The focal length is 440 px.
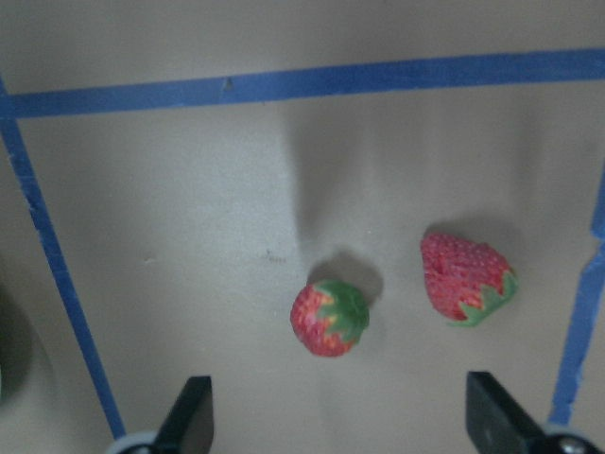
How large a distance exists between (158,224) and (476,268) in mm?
131

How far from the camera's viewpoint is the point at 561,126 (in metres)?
0.15

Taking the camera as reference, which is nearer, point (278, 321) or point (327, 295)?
point (327, 295)

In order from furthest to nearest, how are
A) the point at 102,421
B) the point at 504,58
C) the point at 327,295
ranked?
the point at 102,421 → the point at 327,295 → the point at 504,58

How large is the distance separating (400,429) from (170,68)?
19.7 cm

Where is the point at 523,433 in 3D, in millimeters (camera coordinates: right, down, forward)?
(55, 52, 110)

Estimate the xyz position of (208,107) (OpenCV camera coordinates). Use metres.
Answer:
(-0.036, -0.046, 0.166)

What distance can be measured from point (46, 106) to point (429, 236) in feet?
0.53

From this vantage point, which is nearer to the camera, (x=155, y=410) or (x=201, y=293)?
(x=201, y=293)

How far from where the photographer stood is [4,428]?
0.899 ft

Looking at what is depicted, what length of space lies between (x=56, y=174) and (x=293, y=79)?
0.11 metres

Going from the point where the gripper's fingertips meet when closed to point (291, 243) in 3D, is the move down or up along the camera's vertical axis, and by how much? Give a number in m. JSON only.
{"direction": "up", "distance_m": 0.052}

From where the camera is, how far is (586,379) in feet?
0.63

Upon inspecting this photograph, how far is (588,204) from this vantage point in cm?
16.0

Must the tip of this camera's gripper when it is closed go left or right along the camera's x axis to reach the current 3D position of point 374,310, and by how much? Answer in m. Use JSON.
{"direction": "right", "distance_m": 0.019}

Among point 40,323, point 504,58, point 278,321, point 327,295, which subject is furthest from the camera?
point 40,323

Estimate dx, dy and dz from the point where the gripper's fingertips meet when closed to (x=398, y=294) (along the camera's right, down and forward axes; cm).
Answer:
(2.8, -3.0, 2.8)

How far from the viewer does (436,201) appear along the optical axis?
16.8 cm

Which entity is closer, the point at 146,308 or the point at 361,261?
the point at 361,261

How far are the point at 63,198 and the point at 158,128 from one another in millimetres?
60

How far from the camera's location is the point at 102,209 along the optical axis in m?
0.19

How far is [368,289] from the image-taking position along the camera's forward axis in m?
0.19

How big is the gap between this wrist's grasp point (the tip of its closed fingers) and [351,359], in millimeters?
48

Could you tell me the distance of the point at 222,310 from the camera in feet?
0.68

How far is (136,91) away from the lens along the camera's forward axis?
0.17 metres

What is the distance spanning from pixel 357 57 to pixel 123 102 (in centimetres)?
9.2

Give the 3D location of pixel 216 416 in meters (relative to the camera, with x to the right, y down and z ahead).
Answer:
(-0.047, 0.102, 0.238)
